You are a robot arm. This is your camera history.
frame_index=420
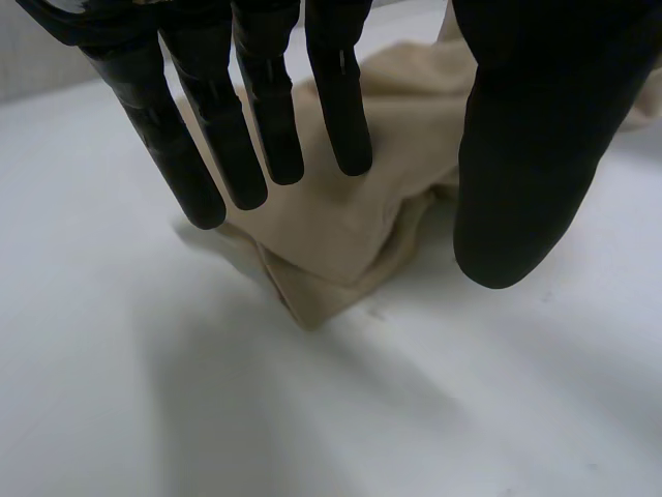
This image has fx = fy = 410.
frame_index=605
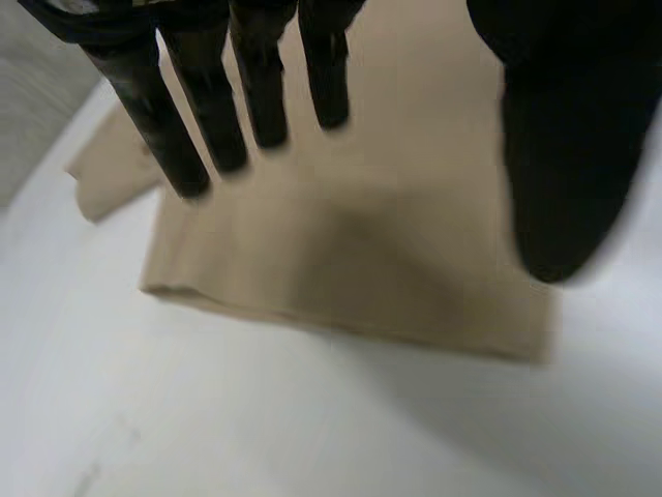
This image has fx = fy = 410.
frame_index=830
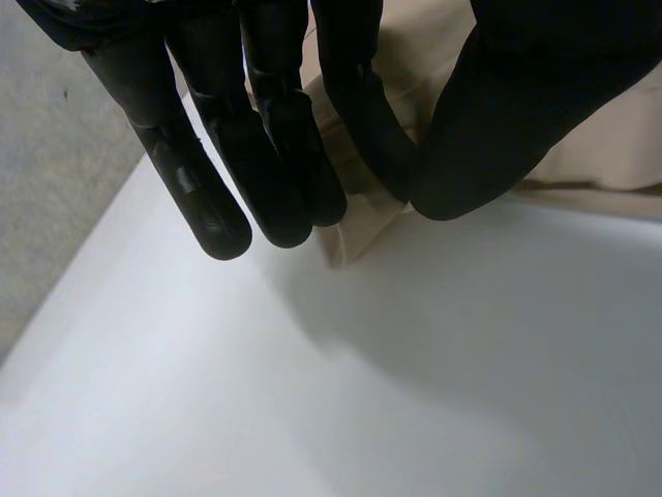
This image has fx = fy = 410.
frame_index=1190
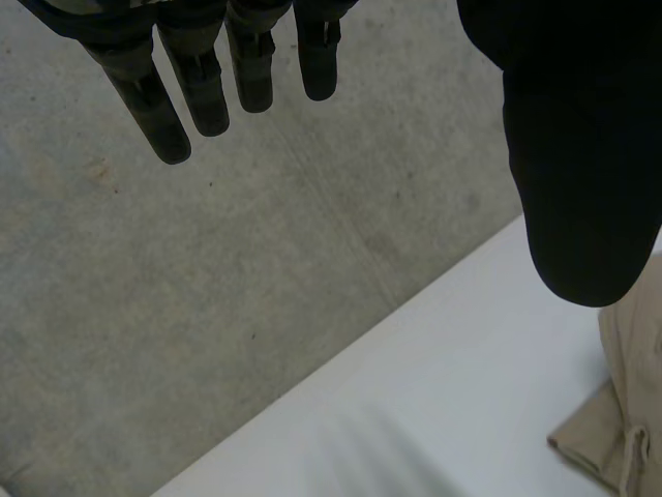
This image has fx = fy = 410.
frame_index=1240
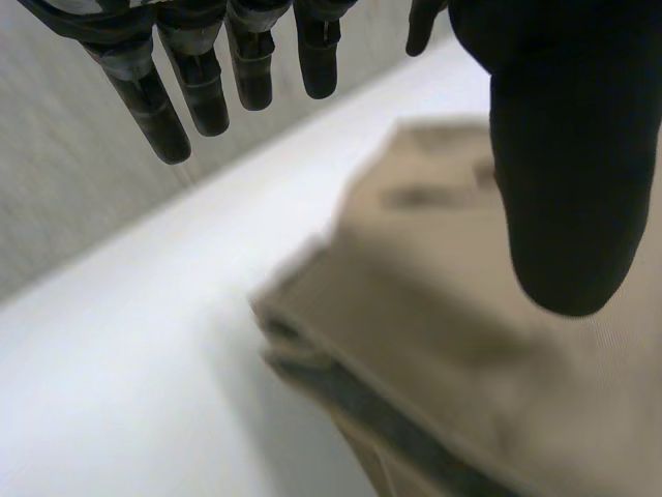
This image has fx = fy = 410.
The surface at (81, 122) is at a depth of 518 millimeters.
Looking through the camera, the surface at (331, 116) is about 672 millimeters away.
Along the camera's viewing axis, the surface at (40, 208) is 521 millimeters out.
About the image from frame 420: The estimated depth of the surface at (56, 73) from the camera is 618 millimeters.
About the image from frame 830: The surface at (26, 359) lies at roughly 451 millimeters from the camera.
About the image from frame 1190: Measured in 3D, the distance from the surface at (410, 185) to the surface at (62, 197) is 497 millimeters.
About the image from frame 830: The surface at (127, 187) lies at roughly 493 millimeters from the camera.
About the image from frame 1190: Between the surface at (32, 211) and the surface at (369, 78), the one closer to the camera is the surface at (32, 211).
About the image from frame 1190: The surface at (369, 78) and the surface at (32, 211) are 506 millimeters apart.
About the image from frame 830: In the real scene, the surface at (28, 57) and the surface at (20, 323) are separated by 305 millimeters, point to point.
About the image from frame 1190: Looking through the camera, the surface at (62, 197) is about 524 millimeters away.
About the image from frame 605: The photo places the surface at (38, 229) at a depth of 587 millimeters.
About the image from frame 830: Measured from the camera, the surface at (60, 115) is 448 millimeters away.
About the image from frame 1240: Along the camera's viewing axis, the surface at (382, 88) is 707 millimeters out.
